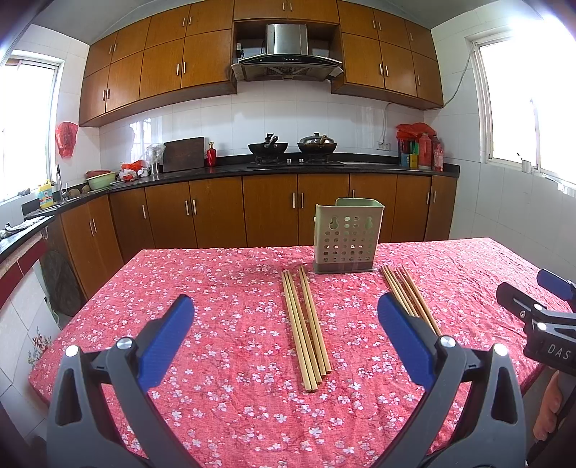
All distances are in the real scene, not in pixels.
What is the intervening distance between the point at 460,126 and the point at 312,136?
146.0 cm

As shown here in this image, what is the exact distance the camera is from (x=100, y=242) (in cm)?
124.4

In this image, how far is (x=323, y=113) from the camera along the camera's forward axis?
6.081 ft

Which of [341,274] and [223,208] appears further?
[223,208]

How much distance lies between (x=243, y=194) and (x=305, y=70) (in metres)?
1.186

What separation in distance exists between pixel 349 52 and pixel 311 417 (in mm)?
2134

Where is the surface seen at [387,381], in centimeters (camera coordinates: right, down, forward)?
(11.9, 17.4, 20.2)

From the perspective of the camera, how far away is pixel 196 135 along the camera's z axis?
71.03 inches

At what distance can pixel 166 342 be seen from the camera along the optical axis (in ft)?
0.255

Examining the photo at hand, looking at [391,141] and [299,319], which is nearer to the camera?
[299,319]

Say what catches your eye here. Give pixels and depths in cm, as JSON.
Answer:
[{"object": "pale green perforated utensil holder", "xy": [347, 239], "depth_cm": 42.2}, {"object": "table", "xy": [223, 414], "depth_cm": 16.9}]

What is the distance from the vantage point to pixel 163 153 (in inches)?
68.95

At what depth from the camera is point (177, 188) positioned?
1412 millimetres

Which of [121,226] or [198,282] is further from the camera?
[121,226]

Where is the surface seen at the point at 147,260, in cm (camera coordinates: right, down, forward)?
(-36.4, 6.5, 49.3)

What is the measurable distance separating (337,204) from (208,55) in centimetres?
173.2

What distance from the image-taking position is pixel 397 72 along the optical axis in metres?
1.410

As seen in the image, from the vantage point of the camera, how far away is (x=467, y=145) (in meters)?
1.387
